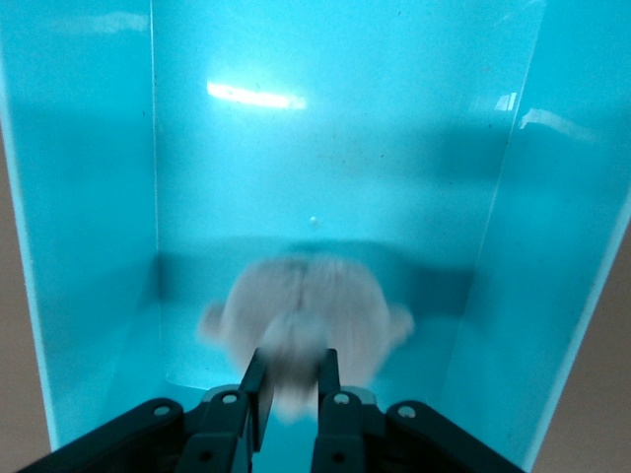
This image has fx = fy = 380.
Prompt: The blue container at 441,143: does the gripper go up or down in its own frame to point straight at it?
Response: To aim directly at the blue container at 441,143, the end effector must shift, in its own frame, up.

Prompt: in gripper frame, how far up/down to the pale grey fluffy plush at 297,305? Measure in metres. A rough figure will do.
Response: The up/down offset of the pale grey fluffy plush at 297,305 from the tool axis, in the tool frame, is 0.03 metres up.

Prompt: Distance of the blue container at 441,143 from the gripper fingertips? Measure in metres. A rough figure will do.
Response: The separation between the fingertips and the blue container at 441,143 measures 0.16 metres.

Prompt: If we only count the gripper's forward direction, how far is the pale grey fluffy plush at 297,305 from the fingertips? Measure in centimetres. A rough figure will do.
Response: The approach depth from the fingertips to the pale grey fluffy plush at 297,305 is about 3 centimetres.

